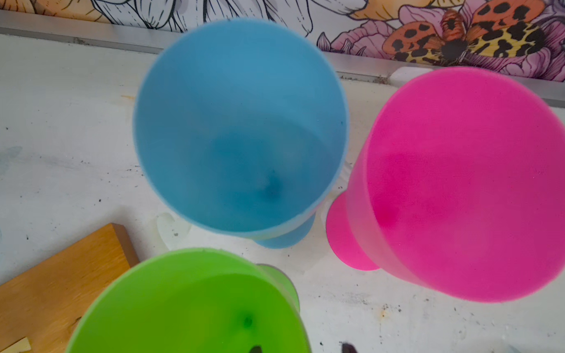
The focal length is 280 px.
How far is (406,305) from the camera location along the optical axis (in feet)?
0.768

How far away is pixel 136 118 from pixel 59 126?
26.0cm

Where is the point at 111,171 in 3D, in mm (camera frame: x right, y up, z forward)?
(-168, 3, 288)

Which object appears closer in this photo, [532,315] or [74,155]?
[532,315]

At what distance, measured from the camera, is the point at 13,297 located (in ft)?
0.785

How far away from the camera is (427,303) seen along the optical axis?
23.3 cm

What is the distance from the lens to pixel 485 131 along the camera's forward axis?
4.99 inches

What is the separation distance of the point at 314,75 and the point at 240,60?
3.5 centimetres

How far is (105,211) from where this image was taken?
277 mm

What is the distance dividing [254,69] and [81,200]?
9.45 inches

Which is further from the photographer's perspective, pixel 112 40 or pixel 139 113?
pixel 112 40

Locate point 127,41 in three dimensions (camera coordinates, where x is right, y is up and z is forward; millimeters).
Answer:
(-175, 141, 343)

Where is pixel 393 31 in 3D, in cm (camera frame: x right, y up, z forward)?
(11.6, 13.8, 29.1)

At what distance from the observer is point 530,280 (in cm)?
9.0

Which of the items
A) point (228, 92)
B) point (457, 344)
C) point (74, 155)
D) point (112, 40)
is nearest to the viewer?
point (228, 92)

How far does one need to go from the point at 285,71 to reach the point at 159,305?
11.0 cm

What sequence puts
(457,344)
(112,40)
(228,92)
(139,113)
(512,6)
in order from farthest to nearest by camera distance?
1. (112,40)
2. (512,6)
3. (457,344)
4. (228,92)
5. (139,113)

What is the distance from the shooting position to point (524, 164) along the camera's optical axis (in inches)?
4.55

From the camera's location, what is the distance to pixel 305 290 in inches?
9.60

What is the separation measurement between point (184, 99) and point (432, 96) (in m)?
0.109

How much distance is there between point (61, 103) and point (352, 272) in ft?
1.107

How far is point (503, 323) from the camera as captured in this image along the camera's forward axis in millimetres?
224

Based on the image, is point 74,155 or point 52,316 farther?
point 74,155
